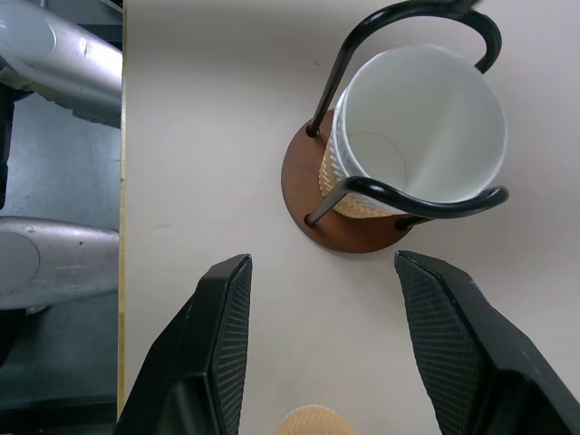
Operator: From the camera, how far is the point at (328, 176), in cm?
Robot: 20.8 centimetres
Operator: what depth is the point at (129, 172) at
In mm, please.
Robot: 239 millimetres
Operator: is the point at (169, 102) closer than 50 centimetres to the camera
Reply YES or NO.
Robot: YES
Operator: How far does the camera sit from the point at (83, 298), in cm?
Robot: 39.3 centimetres
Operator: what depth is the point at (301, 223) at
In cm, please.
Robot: 24.8 centimetres
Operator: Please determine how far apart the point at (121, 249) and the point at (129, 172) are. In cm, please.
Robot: 5.1 centimetres
